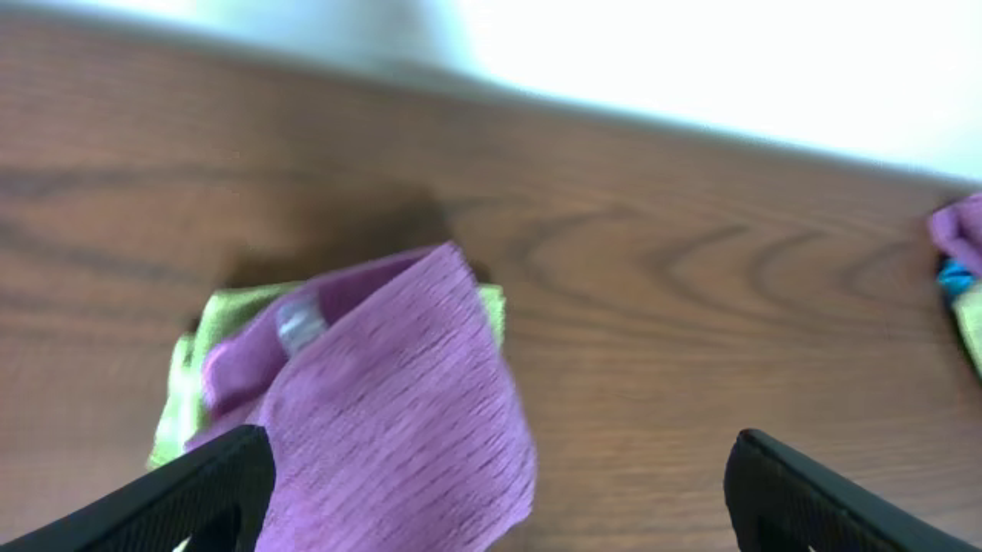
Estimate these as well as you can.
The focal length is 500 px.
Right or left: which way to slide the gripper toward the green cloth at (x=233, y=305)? Left, no doubt.
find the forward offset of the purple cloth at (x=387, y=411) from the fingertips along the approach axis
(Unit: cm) The purple cloth at (x=387, y=411) is 9.4 centimetres ahead.
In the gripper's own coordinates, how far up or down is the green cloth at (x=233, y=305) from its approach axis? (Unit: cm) It's 4.0 centimetres down.
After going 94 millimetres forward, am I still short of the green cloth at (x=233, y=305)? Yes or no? yes
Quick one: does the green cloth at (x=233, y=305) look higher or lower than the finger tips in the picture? The green cloth at (x=233, y=305) is higher in the picture.
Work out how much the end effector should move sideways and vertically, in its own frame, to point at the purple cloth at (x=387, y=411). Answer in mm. Shift 45 millimetres left and 73 millimetres down.
